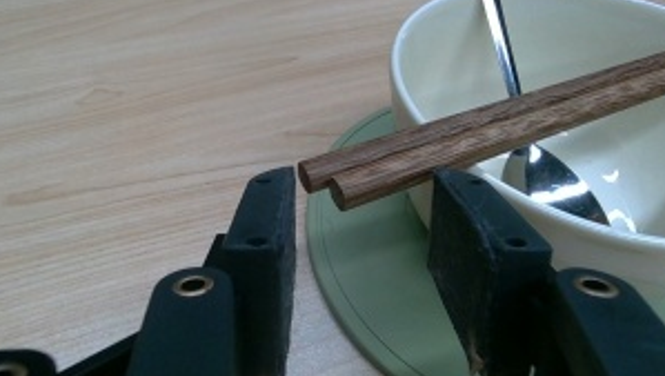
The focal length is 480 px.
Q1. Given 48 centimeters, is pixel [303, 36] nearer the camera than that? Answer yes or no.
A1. yes

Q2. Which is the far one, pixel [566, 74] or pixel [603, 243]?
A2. Pixel [566, 74], I'd say.

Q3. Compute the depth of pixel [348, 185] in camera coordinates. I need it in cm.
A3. Roughly 9 centimeters from the viewpoint.

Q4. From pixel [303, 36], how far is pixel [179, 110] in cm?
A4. That's roughly 9 centimeters.

